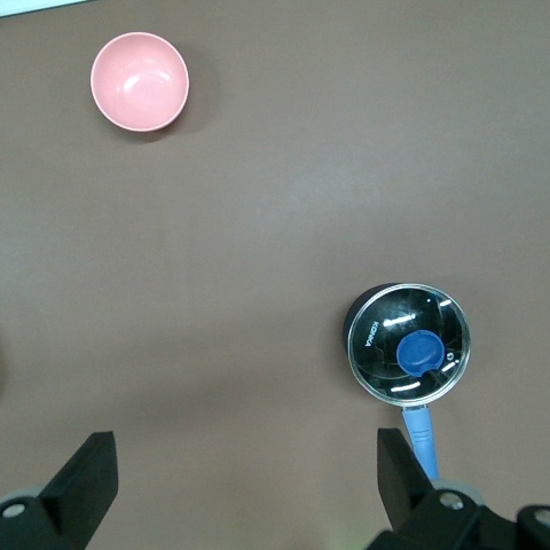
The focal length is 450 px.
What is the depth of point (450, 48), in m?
0.658
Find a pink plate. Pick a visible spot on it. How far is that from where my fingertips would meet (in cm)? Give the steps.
Where the fingertips would meet: pixel (247, 438), depth ~ 16.4 cm
Pink plate: pixel (140, 80), depth ~ 65.1 cm
Forward = object depth - fingertip depth = 65.1 - 16.4 = 48.7 cm
Right of the fingertips ~ -19.1 cm
Down from the fingertips ~ -35.0 cm
Distance = sqrt(forward**2 + right**2 + down**2) = sqrt(48.7**2 + (-19.1)**2 + (-35.0)**2) = 62.9 cm
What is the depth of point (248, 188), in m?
0.674
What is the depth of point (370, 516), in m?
0.721
